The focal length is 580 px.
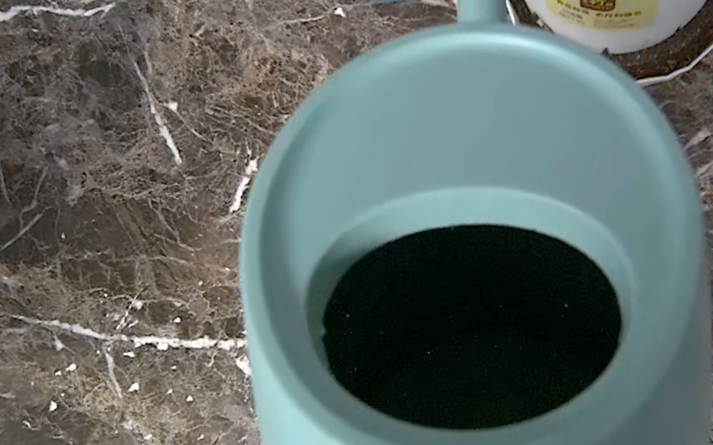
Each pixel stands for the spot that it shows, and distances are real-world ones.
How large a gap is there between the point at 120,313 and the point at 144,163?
0.347 feet

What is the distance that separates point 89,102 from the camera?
49.4 cm

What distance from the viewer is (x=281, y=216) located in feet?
0.284

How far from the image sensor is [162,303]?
1.485 feet

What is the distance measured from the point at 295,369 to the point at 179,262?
0.393 metres

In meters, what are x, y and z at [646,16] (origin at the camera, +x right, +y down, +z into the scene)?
(0.161, -0.106, 0.305)

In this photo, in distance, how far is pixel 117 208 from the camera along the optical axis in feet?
1.559

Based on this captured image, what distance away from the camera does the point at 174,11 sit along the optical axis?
479 mm

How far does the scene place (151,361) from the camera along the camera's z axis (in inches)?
17.71

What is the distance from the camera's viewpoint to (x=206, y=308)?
1.445 ft

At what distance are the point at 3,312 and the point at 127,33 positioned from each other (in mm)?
221

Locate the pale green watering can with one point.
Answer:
(478, 292)

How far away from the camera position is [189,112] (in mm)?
465

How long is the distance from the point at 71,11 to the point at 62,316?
0.220m

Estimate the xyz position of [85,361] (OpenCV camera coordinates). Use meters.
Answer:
(-0.195, 0.099, 0.468)
